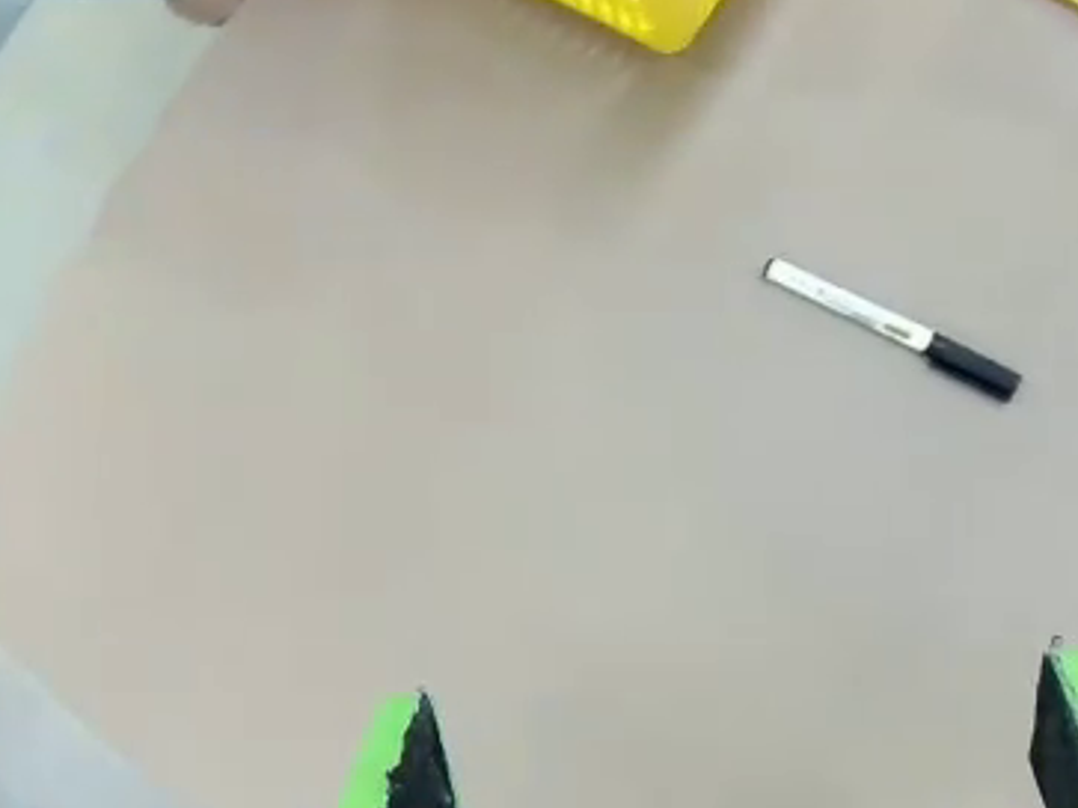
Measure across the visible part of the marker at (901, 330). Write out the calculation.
Physical size ~ 13.7 cm
Opposite edges: (769, 262), (1017, 391)
Size in pixels = sqrt((1017 - 769)**2 + (391 - 262)**2) = 280 px
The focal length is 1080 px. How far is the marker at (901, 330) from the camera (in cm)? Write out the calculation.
Distance = focal length * physical size / size in pixels = 1080 * 13.7 / 280 = 52.8 cm
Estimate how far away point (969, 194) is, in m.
0.53
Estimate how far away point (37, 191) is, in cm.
151.9
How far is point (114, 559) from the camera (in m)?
0.51
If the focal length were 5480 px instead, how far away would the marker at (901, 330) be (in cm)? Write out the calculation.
Distance = focal length * physical size / size in pixels = 5480 * 13.7 / 280 = 268.1 cm
